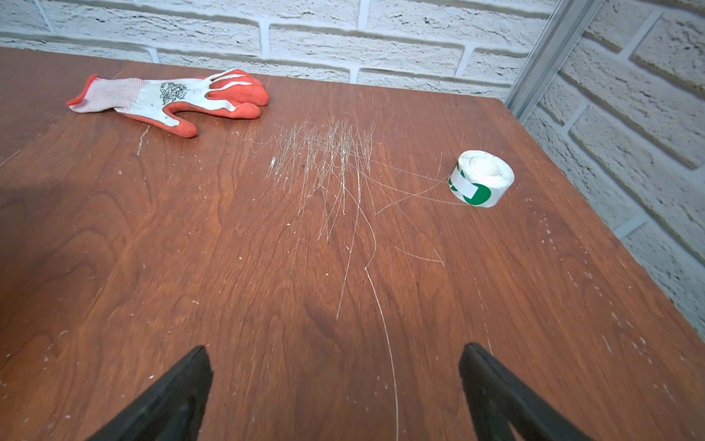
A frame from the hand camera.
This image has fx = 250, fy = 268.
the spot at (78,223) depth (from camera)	19 cm
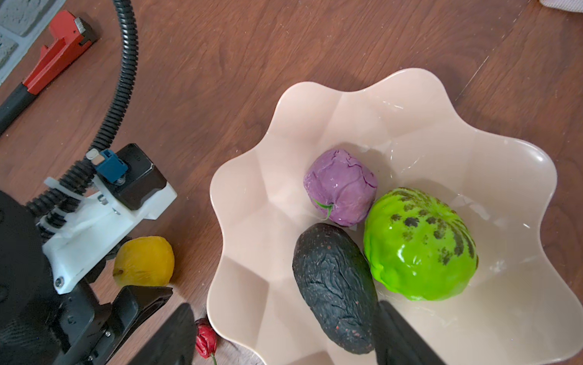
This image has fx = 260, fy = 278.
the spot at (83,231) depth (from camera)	16 cm
